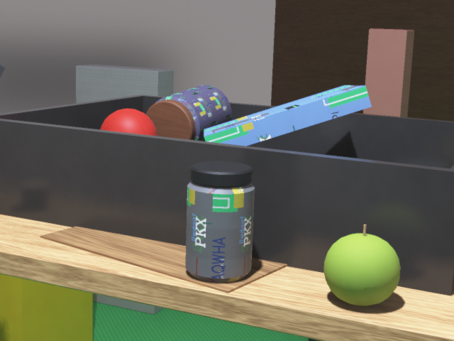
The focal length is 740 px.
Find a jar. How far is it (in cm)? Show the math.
Pixel: (219, 221)
Edge pixels: (217, 281), (221, 161)
Apparent span = √((221 − 217)² + (281 − 161)²) = 120 px
Real span ≈ 11.7 cm
Distance from the camera = focal length × real span ÷ apparent span = 740 × 11.7 ÷ 120 = 72.2 cm
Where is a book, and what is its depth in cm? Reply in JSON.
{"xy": [290, 116], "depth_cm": 91.6}
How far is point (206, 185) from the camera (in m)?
0.697
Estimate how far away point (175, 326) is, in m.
2.887
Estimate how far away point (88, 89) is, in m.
2.938
